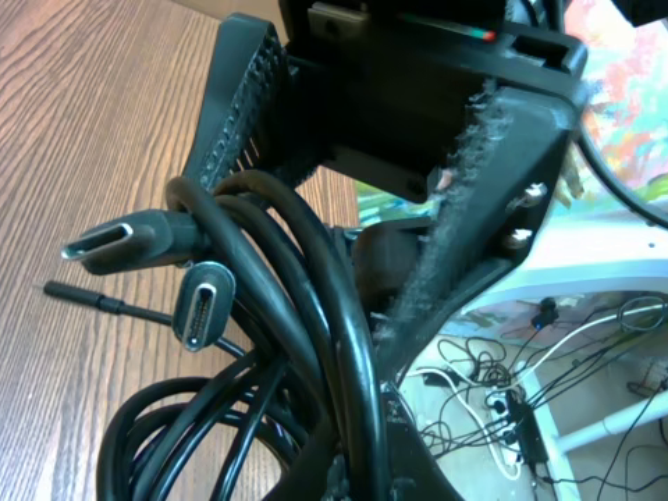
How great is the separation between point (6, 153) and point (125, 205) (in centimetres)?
11.3

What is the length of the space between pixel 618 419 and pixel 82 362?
1.433 meters

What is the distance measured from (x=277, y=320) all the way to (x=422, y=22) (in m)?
0.099

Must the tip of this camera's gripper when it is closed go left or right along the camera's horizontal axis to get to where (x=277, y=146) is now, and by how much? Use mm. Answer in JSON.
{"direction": "left", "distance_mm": 27}

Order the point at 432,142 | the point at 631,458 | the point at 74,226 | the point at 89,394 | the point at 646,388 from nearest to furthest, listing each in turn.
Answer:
the point at 432,142 → the point at 89,394 → the point at 74,226 → the point at 631,458 → the point at 646,388

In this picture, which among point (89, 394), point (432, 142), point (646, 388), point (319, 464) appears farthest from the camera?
point (646, 388)

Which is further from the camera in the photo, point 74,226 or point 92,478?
point 74,226

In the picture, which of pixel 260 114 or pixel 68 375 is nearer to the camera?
pixel 260 114

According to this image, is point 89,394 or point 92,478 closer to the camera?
point 92,478

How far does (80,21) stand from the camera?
0.603m

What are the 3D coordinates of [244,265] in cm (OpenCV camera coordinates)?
(-1.7, 0.3, 8.9)

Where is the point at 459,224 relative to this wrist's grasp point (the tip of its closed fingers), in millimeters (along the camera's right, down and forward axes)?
(23, -40, 12)

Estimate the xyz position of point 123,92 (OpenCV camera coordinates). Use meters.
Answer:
(-0.249, -0.188, 0.559)

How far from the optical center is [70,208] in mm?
442

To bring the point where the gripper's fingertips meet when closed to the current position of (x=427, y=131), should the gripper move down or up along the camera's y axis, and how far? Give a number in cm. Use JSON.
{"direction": "up", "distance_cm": 7.3}

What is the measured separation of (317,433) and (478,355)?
65.94 inches

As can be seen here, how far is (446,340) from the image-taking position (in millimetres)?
1609

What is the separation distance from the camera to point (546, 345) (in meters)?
1.555

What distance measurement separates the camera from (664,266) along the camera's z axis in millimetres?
294

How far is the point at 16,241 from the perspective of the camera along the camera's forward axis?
405mm

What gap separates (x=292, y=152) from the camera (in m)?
0.176

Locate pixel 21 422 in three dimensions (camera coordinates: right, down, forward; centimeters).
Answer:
(-21.5, 11.9, 33.0)

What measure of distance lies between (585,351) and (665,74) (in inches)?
35.45

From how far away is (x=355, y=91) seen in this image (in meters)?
0.152

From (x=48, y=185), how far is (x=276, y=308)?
17.57 inches

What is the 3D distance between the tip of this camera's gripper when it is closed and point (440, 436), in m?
1.424

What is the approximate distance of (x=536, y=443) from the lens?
1480 mm
